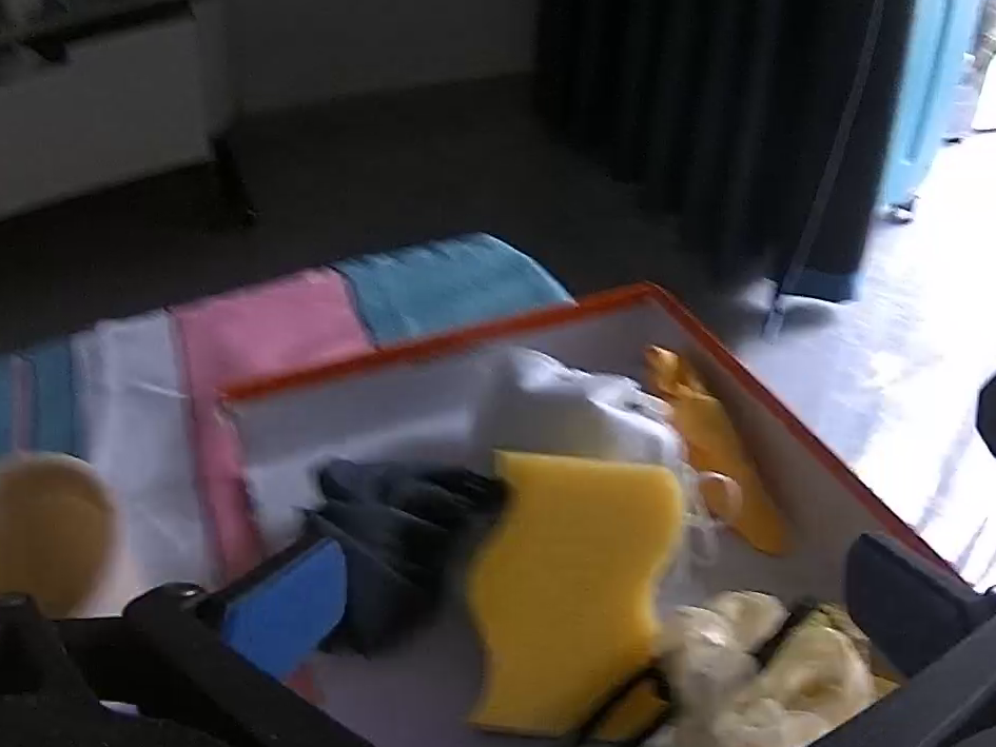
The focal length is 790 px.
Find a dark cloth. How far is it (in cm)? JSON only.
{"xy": [411, 529], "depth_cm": 28.4}
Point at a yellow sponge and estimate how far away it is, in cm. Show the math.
Position in the image: (574, 571)
Opposite edges: (463, 586), (656, 607)
Span in pixels = √((656 - 463)² + (607 - 586)²) = 194 px
Actual span ≈ 6.5 cm
Depth = focal length · actual span / span in pixels = 790 · 6.5 / 194 = 26.5 cm
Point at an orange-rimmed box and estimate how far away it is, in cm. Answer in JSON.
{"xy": [797, 465], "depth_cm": 33.3}
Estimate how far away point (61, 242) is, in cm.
118.8
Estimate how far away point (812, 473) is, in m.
0.326
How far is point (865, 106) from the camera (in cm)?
96.2
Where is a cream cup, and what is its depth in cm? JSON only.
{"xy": [16, 550], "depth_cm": 20.5}
